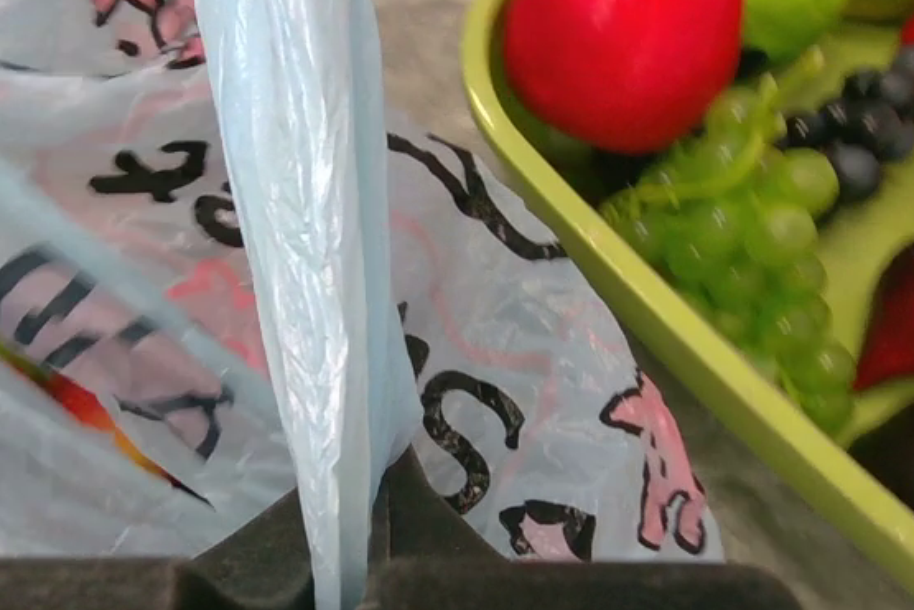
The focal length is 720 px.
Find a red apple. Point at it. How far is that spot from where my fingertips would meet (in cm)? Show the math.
Where the fingertips would meet: pixel (377, 441), depth ~ 14.9 cm
Red apple: pixel (621, 25), depth ~ 21.0 cm
Forward = object depth - fingertip depth = 21.0 - 14.9 = 6.1 cm
Right of the fingertips ~ 7.0 cm
Down from the fingertips ~ -11.5 cm
Total distance = sqrt(forward**2 + right**2 + down**2) = sqrt(6.1**2 + 7.0**2 + (-11.5)**2) = 14.8 cm
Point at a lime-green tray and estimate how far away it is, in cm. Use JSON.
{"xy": [870, 234], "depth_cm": 28.2}
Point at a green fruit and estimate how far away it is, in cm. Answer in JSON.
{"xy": [806, 0], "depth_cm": 24.9}
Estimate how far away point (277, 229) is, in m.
0.086
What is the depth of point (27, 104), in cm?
16.5
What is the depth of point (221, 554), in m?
0.080
